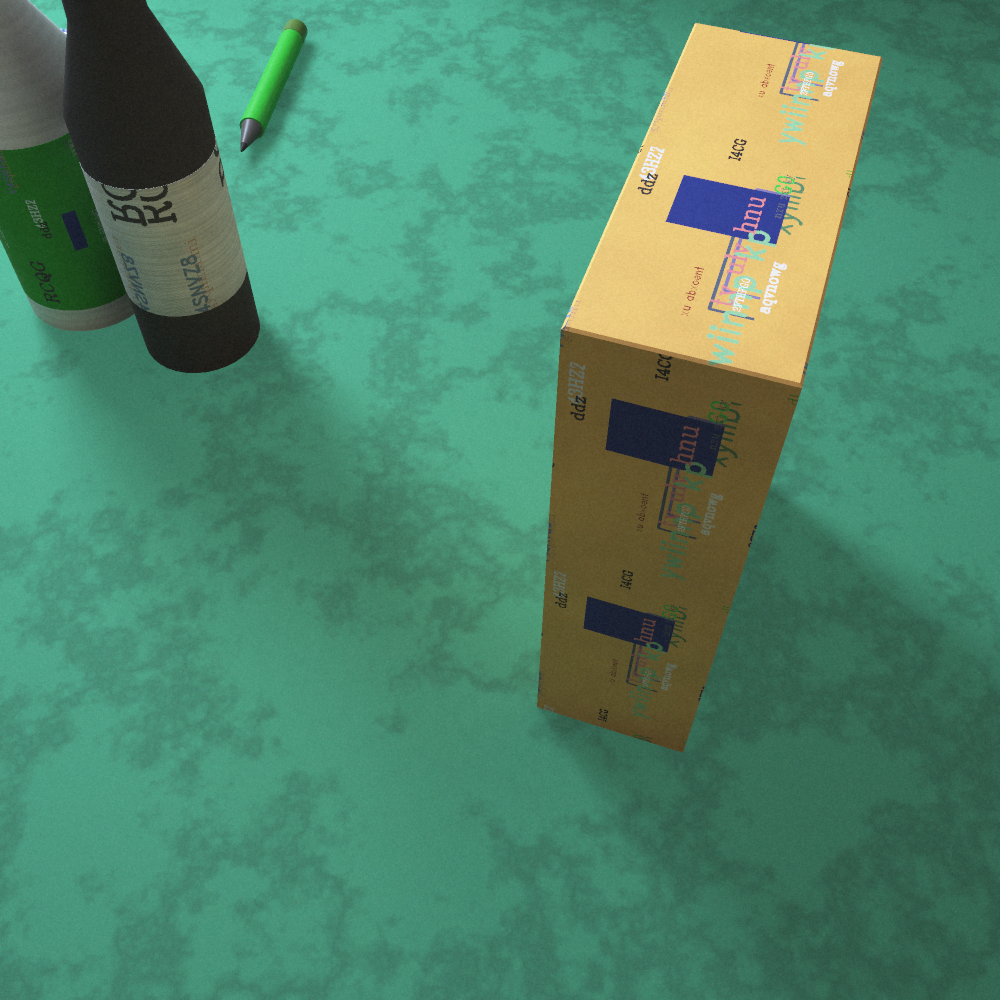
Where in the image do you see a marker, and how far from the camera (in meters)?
[272,82], 0.697 meters

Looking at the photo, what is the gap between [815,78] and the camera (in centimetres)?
34.7

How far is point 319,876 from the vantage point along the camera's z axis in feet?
1.362

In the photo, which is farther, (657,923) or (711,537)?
(657,923)

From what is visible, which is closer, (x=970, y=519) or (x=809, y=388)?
(x=970, y=519)

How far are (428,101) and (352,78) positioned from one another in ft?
0.186

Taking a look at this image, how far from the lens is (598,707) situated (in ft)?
1.436

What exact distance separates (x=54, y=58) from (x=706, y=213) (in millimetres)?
331

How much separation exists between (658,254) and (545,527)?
228 millimetres

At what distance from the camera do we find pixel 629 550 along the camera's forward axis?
1.139 ft

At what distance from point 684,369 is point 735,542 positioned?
0.070 meters

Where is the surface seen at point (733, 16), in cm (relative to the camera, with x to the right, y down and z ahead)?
(16.2, -33.6, 76.9)

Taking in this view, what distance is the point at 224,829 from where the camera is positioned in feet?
1.397

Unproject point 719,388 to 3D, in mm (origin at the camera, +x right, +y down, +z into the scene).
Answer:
(55, -28, 279)

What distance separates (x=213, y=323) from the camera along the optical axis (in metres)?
0.546

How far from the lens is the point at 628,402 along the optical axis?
0.295 metres

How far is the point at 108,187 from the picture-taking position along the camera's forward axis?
478 millimetres

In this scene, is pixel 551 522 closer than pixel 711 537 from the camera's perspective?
No
